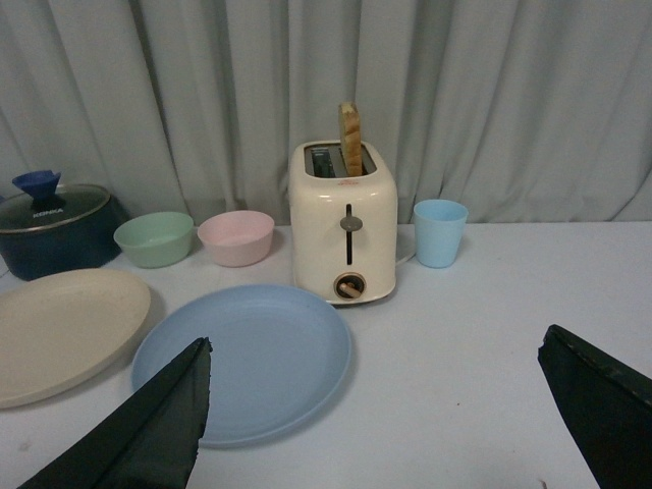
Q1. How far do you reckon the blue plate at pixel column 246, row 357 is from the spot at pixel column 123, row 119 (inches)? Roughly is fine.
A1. ~16 in

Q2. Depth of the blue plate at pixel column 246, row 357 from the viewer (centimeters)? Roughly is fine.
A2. ~45 cm

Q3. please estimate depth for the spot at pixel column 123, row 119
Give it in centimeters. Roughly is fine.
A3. ~61 cm

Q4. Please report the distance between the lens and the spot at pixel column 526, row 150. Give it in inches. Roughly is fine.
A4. ~25 in

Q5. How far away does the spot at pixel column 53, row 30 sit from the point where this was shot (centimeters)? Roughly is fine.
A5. ~55 cm

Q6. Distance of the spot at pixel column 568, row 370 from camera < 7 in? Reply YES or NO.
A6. YES

